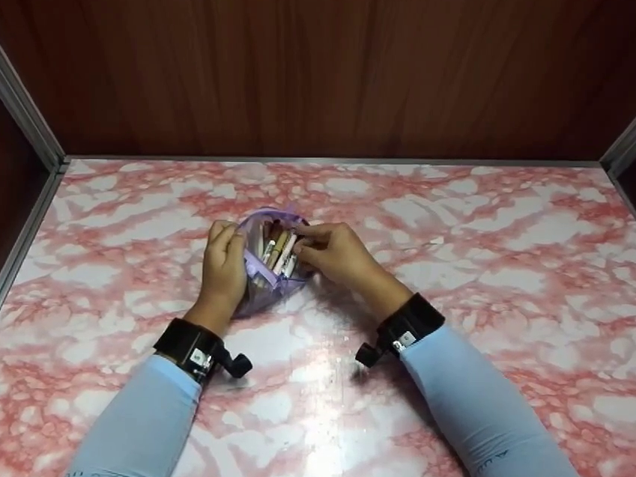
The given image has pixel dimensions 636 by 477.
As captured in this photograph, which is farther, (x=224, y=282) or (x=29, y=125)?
(x=29, y=125)

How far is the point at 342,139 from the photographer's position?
83.3 cm

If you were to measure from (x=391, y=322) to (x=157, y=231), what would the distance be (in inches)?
17.33

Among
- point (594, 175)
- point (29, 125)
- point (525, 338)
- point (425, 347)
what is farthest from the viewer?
point (594, 175)

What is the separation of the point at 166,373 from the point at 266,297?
0.177 m

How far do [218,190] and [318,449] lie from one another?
488 millimetres

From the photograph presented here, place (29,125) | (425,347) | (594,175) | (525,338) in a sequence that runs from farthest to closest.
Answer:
(594,175)
(29,125)
(525,338)
(425,347)

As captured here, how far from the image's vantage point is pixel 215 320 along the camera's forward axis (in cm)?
54.7

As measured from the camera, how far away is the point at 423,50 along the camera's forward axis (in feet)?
2.305

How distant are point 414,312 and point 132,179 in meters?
0.590

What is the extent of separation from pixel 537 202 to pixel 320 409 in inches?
22.75

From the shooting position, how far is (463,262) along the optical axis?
69.8cm

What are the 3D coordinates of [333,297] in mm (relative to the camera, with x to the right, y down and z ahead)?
(25, 96, 641)

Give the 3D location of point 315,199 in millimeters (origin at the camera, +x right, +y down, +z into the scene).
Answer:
(-5, -76, 766)

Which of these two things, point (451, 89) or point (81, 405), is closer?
point (81, 405)

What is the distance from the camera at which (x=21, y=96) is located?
2.272ft

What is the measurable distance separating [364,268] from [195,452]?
33.0cm

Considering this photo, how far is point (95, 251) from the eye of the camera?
2.158ft

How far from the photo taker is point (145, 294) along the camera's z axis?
2.025 ft

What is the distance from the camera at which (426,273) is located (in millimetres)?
679

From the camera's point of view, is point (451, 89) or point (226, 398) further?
point (451, 89)

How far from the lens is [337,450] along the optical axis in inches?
19.93

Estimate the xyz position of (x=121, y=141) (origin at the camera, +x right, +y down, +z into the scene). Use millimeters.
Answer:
(-416, -204, 809)
